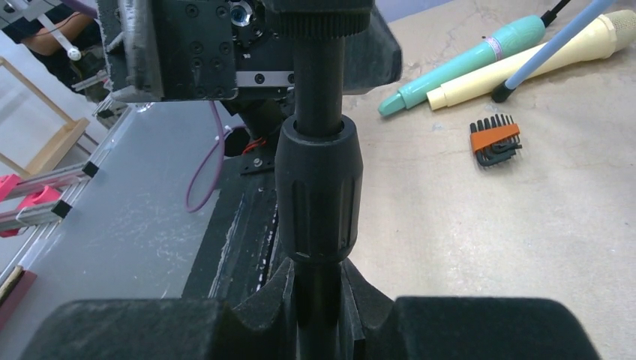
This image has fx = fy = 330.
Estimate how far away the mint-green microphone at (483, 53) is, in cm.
46.2
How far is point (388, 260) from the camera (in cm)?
33.7
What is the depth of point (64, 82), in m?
1.481
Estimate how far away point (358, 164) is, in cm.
8.7
